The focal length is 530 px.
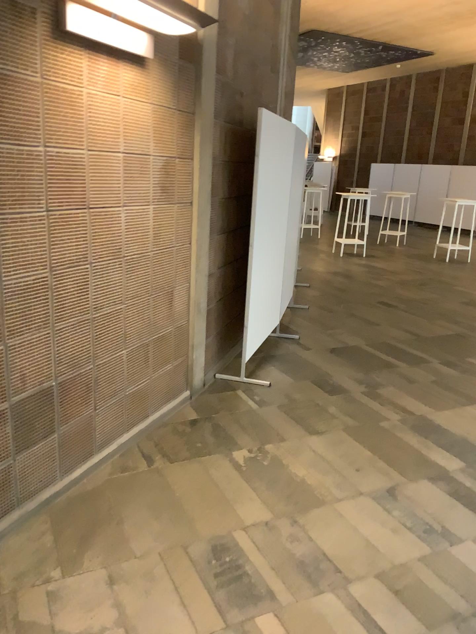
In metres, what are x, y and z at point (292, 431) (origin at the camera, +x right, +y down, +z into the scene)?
(0.33, 0.72, 3.25)

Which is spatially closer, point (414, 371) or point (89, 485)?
point (89, 485)

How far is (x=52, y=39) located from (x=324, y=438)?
247 centimetres

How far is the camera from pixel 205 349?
3.85 metres

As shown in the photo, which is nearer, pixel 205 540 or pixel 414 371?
pixel 205 540

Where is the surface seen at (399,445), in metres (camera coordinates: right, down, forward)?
(0.95, 0.77, 3.11)

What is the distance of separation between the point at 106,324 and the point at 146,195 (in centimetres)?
72

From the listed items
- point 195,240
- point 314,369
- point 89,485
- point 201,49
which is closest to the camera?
point 89,485

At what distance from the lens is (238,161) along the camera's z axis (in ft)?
13.4

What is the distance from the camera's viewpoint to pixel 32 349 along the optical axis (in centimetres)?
221

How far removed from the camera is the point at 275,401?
12.0ft

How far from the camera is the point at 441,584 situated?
206 centimetres

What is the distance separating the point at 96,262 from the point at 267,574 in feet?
5.13

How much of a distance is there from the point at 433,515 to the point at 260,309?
2371 millimetres

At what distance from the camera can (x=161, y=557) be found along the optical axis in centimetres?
213

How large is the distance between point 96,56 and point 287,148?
2.19 m

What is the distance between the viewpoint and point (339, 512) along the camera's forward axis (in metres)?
2.47

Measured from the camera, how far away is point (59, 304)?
232cm

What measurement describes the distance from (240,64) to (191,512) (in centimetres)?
308

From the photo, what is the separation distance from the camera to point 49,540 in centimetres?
221

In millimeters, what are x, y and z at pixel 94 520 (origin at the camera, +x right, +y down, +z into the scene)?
(-646, 915, 2344)

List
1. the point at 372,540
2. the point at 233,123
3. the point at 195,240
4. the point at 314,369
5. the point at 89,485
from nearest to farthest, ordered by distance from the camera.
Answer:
the point at 372,540, the point at 89,485, the point at 195,240, the point at 233,123, the point at 314,369

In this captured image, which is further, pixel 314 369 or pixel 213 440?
pixel 314 369
